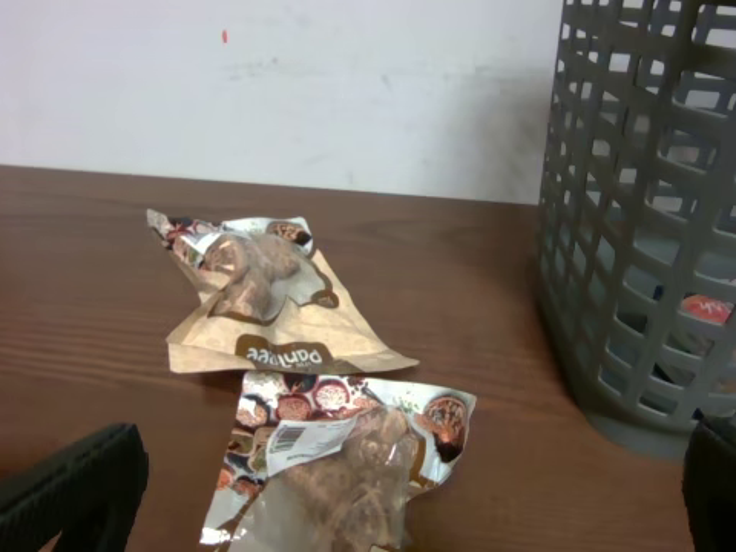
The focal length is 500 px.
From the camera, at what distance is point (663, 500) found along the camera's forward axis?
0.27 m

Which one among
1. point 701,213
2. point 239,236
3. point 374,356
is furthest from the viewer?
point 239,236

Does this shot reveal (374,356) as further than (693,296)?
Yes

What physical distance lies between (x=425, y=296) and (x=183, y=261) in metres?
0.20

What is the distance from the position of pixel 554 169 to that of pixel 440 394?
200 mm

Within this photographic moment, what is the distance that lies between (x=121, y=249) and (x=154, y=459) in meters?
0.26

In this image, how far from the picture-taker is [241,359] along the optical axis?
12.15 inches

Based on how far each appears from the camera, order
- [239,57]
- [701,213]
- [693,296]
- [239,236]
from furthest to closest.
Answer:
[239,57] → [239,236] → [693,296] → [701,213]

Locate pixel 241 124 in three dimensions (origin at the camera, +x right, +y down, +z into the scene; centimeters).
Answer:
(-14.9, -17.8, 59.2)

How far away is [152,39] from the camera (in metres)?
0.55

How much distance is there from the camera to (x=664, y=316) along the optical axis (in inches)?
9.21

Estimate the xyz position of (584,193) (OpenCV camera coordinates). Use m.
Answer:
(0.133, -0.050, 0.301)

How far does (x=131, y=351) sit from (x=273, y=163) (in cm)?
32.5

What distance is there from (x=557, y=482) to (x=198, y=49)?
543mm

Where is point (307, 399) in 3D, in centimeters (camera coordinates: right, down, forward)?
(-3.5, 7.3, 29.4)

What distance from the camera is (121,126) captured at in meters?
0.60

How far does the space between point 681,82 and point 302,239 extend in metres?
0.35

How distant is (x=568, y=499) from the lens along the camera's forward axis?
0.889 feet

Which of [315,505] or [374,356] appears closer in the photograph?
[315,505]

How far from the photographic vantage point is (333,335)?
0.38m

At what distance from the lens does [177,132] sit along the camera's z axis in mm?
602

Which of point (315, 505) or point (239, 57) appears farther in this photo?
point (239, 57)

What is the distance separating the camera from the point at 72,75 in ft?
1.89
